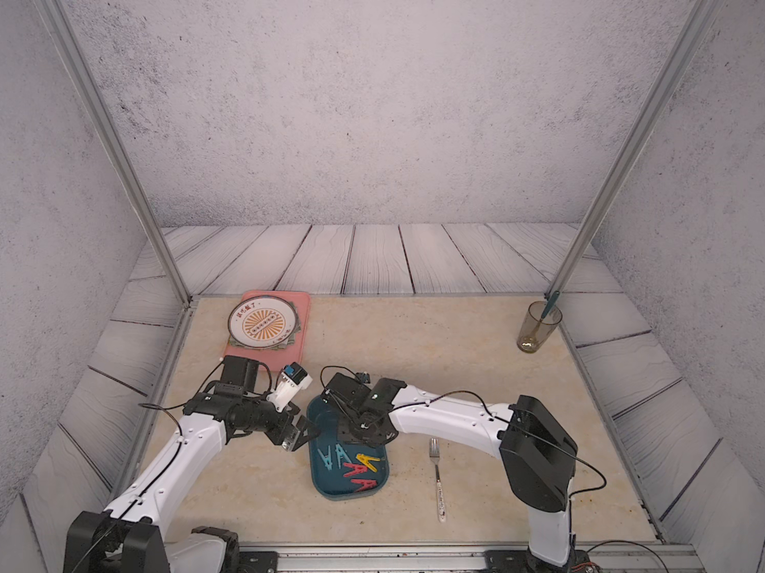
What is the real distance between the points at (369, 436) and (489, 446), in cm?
27.7
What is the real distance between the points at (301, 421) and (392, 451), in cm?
29.2
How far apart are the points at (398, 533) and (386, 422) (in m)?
0.338
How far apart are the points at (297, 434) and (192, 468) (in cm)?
23.5
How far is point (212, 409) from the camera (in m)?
0.588
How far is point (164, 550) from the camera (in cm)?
43.0
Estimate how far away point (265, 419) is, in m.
0.711
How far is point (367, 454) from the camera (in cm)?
89.4
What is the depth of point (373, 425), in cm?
62.2
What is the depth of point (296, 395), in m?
0.739
